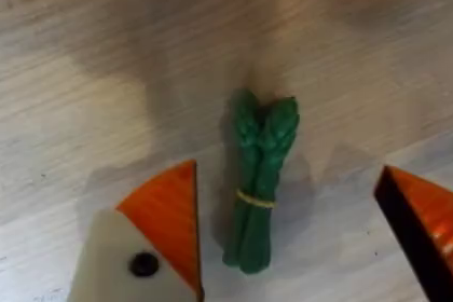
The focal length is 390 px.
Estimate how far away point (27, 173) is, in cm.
20.5
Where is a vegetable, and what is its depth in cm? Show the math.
Pixel: (258, 183)
Edges: (240, 270), (268, 103)
Span in pixels = √((268 - 240)² + (270 - 103)²) = 169 px
True span ≈ 9.7 cm
Depth = focal length · true span / span in pixels = 390 · 9.7 / 169 = 22.4 cm
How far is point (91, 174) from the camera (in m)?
0.212
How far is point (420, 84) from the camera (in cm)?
24.8
